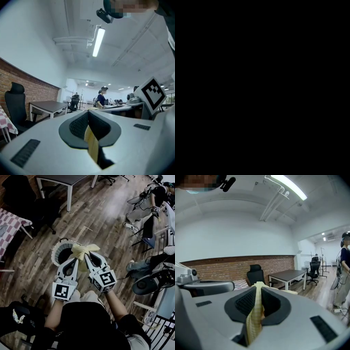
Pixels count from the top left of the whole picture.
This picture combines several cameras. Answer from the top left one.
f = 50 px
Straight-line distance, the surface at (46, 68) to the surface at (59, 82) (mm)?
1084 millimetres.
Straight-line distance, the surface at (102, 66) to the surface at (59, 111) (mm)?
3573 millimetres.
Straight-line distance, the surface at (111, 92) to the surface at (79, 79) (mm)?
3675 millimetres.
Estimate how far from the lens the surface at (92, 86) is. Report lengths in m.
5.492 metres.
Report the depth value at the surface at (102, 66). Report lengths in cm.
298.5 centimetres.
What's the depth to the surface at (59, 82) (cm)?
228.0 centimetres.
